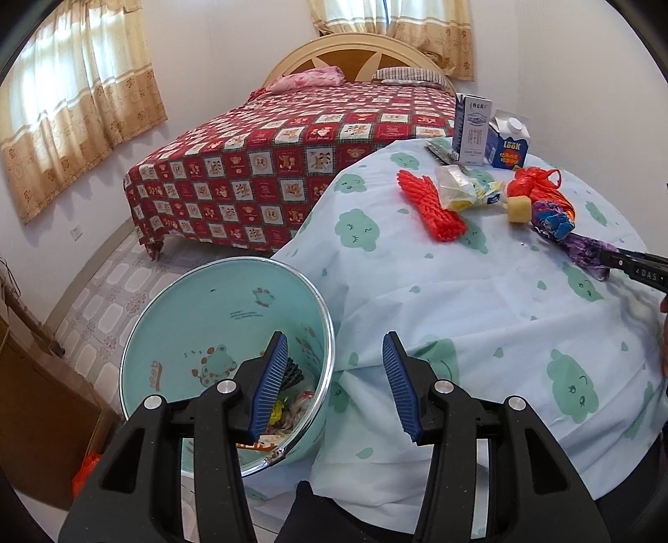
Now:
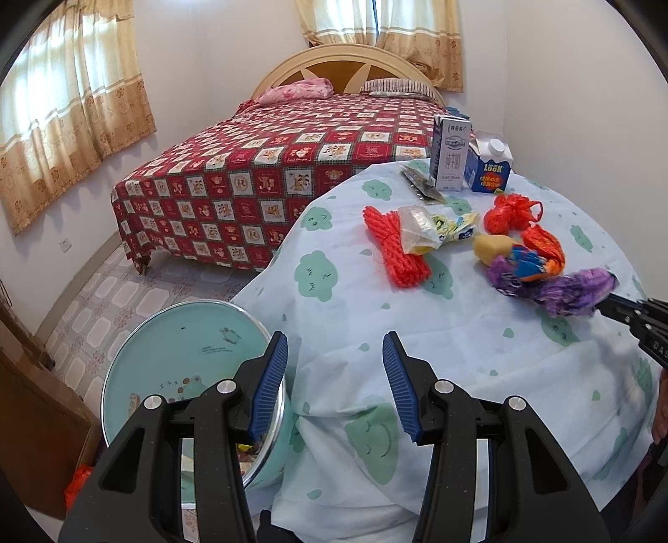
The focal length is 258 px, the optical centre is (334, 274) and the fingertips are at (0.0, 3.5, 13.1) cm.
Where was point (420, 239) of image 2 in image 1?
[458, 193]
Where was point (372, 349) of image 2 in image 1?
[423, 291]
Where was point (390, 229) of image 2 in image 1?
[426, 189]
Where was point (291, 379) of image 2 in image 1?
[336, 330]
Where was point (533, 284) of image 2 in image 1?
[560, 243]
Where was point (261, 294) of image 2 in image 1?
[297, 255]
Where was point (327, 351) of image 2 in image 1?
[378, 295]
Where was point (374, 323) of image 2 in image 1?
[421, 269]
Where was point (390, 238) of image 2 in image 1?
[427, 197]
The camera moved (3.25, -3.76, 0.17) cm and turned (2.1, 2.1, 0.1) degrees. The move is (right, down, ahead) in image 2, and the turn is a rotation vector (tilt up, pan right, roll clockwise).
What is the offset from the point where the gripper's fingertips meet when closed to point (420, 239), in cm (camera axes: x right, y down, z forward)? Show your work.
In image 1: (458, 193)
Lens distortion: too large to triangulate
Depth: about 22.1 cm
Right of the camera: about 7.7 cm
Down from the camera: about -3.2 cm
From the fingertips = (right, down, depth) - fingertips = (7.7, -3.2, 22.1) - (0.0, 3.5, 13.1) = (7.7, -6.7, 9.0) cm
Would closing now pinch that exact spot? no
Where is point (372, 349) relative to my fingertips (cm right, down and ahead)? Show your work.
In image 1: (423, 291)
Lens distortion: small
Without the rotation = (423, 291) rotated by (-2.1, -2.1, -0.1) degrees = (413, 300)
Shift in y = 300 - 349 = -49 px
Pixels from centre = 300 - 274 = 26 px
Depth = (focal length * move down - pixels from centre * move ahead) / shift = (258 * (-3.76) - 26 * 0.17) / (-49) = (-970.08 - 4.42) / (-49) = -974.5 / (-49) = 19.9 cm
Right of the camera: about 3.0 cm
Down from the camera: about 6.0 cm
From the fingertips = (right, down, depth) - fingertips = (3.0, 6.0, 19.9) - (0.0, 3.5, 13.1) = (3.0, 2.5, 6.8) cm
Would closing now pinch that exact spot? no
